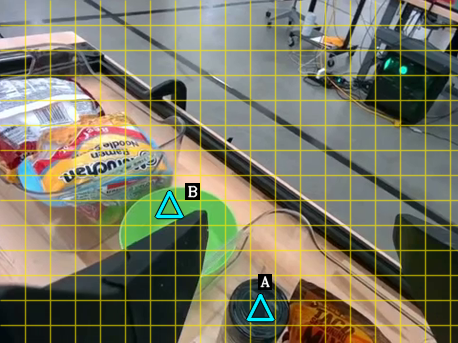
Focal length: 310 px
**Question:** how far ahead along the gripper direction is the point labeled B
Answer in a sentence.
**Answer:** The axial distance from the jaws to the point labeled B is 9.2 inches.

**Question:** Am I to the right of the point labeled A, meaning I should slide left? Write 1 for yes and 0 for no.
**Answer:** 1

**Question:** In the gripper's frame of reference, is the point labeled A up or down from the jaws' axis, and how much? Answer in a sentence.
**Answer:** In the eye-in-hand camera, the up/down gap between the gripper's aim and the point labeled A is 4.4 inches down.

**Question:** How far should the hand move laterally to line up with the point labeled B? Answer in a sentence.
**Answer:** Measured sideways from the fingers, the position of the point labeled B is 5.3 inches to the left.

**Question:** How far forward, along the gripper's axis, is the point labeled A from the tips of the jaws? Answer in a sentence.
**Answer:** The forward distance from the fingertips along the gripper's axis to the point labeled A is 3.0 inches.

